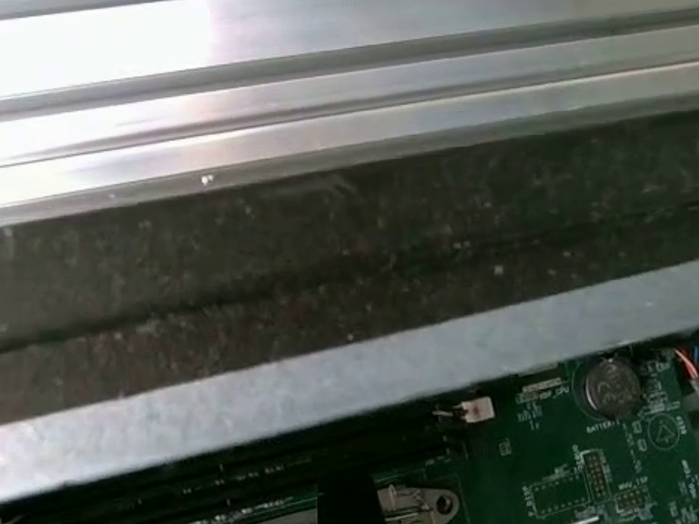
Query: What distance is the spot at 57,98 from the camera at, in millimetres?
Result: 212 millimetres
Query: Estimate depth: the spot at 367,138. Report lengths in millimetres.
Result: 237 millimetres
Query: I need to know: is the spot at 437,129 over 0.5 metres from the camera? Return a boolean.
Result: False
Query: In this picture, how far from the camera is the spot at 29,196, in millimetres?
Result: 206 millimetres
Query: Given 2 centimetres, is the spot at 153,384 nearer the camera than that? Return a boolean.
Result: False
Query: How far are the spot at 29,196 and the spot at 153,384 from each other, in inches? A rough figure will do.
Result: 8 inches
